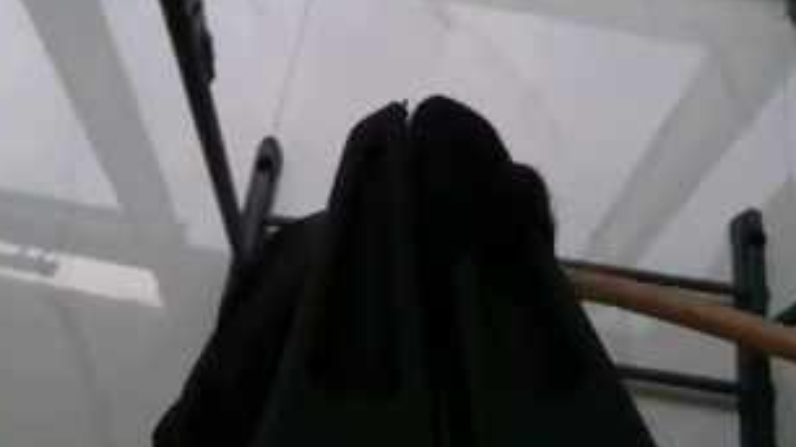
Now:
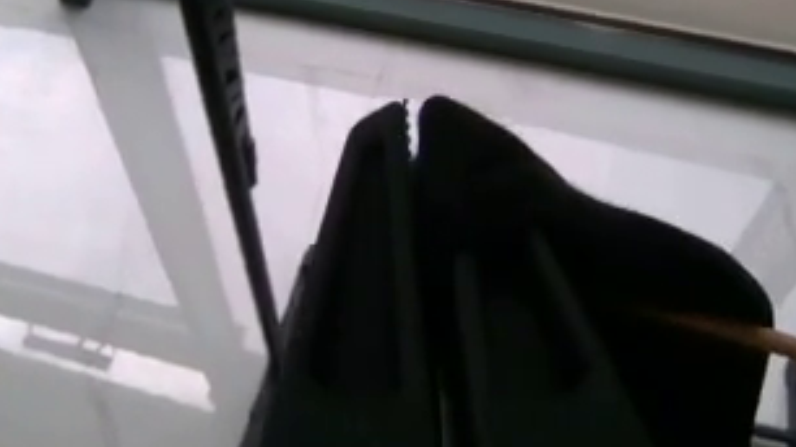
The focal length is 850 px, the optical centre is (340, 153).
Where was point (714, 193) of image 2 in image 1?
[656, 62]
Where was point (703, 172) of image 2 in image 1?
[646, 42]
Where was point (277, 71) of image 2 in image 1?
out of view
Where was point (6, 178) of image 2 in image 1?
out of view
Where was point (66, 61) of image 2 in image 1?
out of view
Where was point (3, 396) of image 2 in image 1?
out of view
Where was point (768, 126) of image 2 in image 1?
out of view
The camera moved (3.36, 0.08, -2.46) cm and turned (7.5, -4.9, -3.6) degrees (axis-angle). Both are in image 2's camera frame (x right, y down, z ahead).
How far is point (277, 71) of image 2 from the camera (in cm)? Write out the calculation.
In image 1: out of view, so can't triangulate
Estimated depth ≈ 149.1 cm
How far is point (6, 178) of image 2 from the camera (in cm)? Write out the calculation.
In image 1: out of view, so can't triangulate
Estimated depth ≈ 135.8 cm
